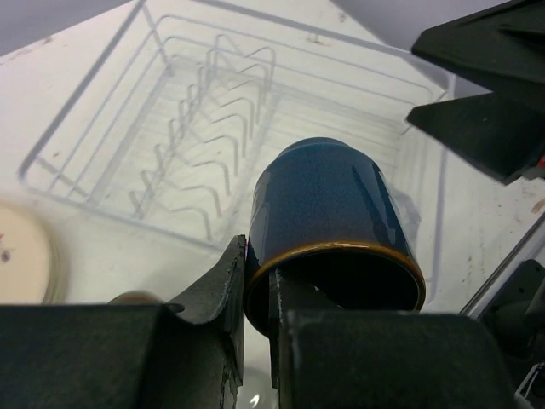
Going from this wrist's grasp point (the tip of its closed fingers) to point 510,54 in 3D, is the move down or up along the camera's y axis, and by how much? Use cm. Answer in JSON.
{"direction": "up", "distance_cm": 9.0}

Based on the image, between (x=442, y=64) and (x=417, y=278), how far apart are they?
0.348ft

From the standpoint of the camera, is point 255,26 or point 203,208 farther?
point 255,26

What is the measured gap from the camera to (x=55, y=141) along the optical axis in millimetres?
446

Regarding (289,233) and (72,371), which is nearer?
(72,371)

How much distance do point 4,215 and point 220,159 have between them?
25.3 cm

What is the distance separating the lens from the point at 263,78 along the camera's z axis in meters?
0.521

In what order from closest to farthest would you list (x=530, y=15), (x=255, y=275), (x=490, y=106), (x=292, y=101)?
(x=255, y=275), (x=530, y=15), (x=490, y=106), (x=292, y=101)

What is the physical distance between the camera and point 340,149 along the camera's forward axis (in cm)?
14.7

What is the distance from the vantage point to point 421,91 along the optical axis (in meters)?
0.540

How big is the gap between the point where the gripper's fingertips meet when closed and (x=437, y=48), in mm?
128

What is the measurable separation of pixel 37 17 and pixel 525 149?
66.8cm

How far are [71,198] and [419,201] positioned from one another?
1.502 ft

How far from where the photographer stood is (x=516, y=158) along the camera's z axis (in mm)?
212

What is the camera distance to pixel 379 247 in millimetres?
102

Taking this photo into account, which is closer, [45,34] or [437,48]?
[437,48]

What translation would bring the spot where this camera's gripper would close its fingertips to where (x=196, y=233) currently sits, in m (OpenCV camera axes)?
(-0.093, 0.009, 0.263)

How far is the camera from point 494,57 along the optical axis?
14.4cm

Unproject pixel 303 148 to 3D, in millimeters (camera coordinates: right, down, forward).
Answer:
(12, -26, 150)

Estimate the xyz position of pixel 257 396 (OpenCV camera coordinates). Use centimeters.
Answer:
(-2.1, 19.9, 34.7)

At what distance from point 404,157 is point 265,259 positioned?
43.0 cm

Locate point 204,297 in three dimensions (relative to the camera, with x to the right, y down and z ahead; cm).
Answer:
(-1.8, 2.3, 8.4)

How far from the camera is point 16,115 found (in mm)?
456

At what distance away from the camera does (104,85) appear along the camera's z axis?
1.607 ft

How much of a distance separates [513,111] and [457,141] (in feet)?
0.119

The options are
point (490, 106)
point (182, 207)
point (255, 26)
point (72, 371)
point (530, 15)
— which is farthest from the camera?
point (255, 26)

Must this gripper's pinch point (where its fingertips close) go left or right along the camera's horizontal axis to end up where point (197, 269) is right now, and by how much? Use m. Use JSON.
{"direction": "left", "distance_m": 0.087}
